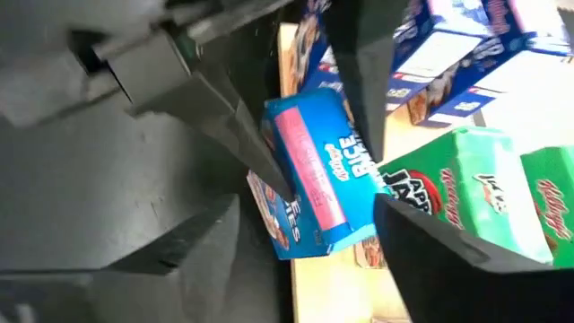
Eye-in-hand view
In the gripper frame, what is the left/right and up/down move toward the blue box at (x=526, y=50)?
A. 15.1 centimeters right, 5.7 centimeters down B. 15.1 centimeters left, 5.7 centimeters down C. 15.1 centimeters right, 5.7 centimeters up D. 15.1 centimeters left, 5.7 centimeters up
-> C.
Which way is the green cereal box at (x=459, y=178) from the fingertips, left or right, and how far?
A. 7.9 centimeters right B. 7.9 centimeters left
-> A.
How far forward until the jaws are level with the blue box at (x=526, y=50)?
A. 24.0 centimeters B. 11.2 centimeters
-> B.
